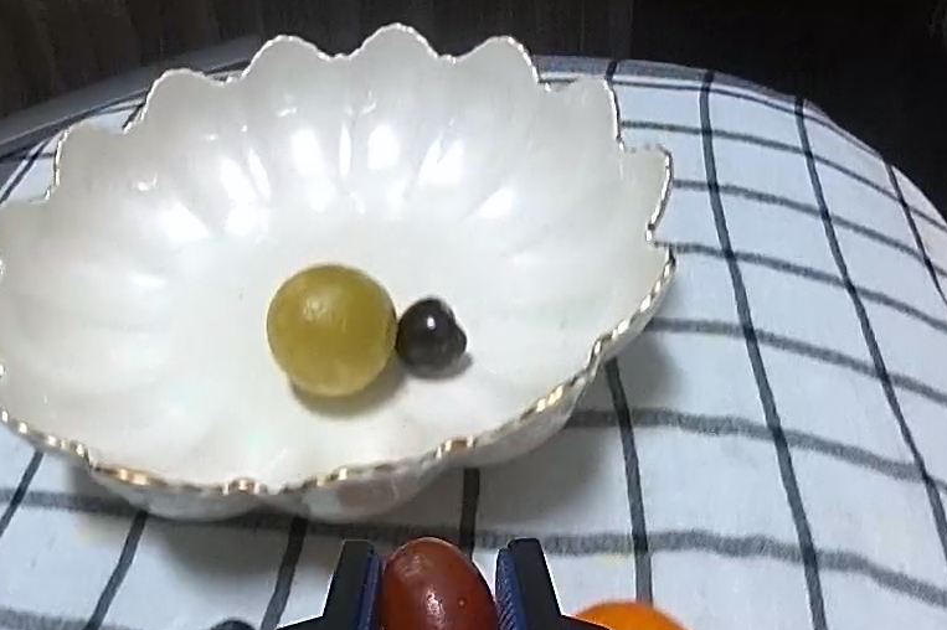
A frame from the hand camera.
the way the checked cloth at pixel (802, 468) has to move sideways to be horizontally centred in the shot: left.
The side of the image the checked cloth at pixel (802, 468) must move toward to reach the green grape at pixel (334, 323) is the left.
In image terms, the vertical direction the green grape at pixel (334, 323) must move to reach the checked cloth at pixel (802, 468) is down.
